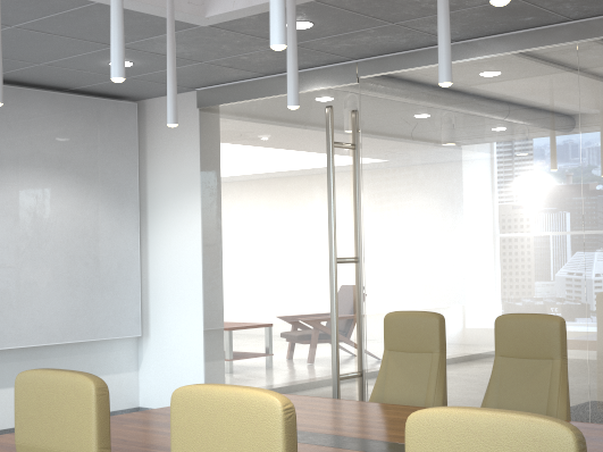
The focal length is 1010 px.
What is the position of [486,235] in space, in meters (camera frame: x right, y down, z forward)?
(1.48, 0.08, 8.17)

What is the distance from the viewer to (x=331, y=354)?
359 inches

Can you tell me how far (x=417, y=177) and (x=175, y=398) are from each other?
586cm

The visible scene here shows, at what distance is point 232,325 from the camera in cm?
988

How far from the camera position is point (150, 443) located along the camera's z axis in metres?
4.77

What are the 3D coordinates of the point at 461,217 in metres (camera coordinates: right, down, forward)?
(1.30, -0.07, 8.31)

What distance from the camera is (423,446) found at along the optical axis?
95.0 inches

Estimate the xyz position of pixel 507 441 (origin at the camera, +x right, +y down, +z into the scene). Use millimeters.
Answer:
(457, 480, 2279)

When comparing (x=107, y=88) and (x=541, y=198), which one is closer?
(x=541, y=198)

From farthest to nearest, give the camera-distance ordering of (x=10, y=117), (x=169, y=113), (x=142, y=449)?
(x=10, y=117) > (x=169, y=113) > (x=142, y=449)

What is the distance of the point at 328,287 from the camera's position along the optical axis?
360 inches

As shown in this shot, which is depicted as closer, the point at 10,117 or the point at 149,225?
the point at 10,117

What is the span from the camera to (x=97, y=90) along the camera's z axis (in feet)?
33.1

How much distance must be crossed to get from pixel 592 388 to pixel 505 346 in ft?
6.08

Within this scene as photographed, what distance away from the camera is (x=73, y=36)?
25.2 ft

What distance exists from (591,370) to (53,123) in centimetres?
545

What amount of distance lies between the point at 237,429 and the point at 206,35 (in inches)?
214

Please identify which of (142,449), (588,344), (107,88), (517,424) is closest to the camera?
(517,424)

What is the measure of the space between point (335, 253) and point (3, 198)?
10.3 ft

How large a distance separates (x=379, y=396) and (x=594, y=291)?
2.08 metres

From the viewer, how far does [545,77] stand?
7.87 meters

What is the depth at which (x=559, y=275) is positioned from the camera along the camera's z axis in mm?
7788

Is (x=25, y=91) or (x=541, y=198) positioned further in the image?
(x=25, y=91)
